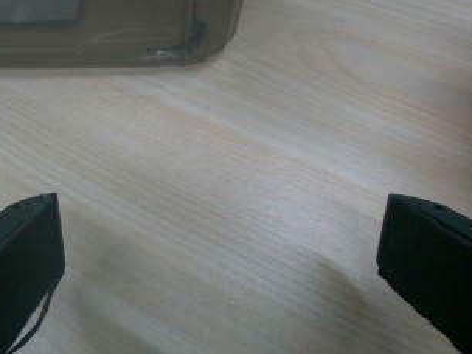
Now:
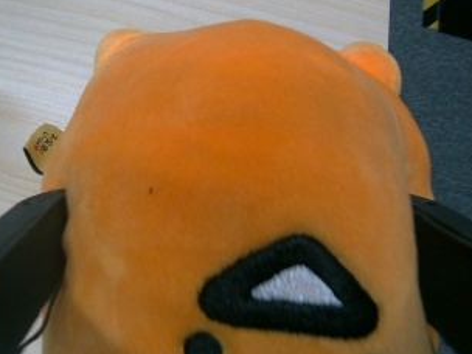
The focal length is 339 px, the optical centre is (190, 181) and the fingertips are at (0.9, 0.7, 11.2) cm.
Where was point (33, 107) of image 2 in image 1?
[386, 39]
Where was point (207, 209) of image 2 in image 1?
out of view
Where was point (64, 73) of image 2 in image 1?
[413, 16]
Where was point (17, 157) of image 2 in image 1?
[379, 78]
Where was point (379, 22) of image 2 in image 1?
out of view
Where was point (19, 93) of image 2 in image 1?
[368, 25]
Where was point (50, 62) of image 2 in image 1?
[395, 6]
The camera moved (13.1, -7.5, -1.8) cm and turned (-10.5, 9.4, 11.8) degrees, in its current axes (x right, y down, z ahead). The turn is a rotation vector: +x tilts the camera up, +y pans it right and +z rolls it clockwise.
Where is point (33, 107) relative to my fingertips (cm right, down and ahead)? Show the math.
Match in image 1: (386, 39)
Lens distortion: small
Without the rotation = (386, 39) rotated by (10.5, -9.4, -11.8) degrees = (295, -61)
Disparity in x = 295 − 33 = 262 px
Pixels from centre = 295 − 190 = 105 px
Depth = (focal length × move right − pixels from centre × move ahead) ÷ disparity = (339 × 13.1 − 105 × (-1.8)) ÷ 262 = (4440.9 − (-189)) ÷ 262 = 4629.9 ÷ 262 = 17.7 cm
Right of the camera = (x − centre x) × depth ÷ focal length = (33 − 190) × 17.7 ÷ 339 = -8.2 cm
Down from the camera = (y − centre y) × depth ÷ focal length = (107 − 181) × 17.7 ÷ 339 = -3.9 cm
Offset = (right, down, depth) − fingertips = (-8.2, -3.9, 17.7) − (0.9, 0.7, 11.2) = (-9.1, -4.6, 6.5) cm
Between the fingers? no
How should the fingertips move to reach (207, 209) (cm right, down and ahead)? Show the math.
Match in image 1: out of view, so can't triangulate
Depth by eye ≈ 6.2 cm
Right of the camera = (x − centre x) × depth ÷ focal length = (207 − 190) × 6.2 ÷ 339 = 0.3 cm
Down from the camera = (y − centre y) × depth ÷ focal length = (209 − 181) × 6.2 ÷ 339 = 0.5 cm
Offset = (right, down, depth) − fingertips = (0.3, 0.5, 6.2) − (0.9, 0.7, 11.2) = (-0.6, -0.2, -5.0) cm
Between the fingers? maybe
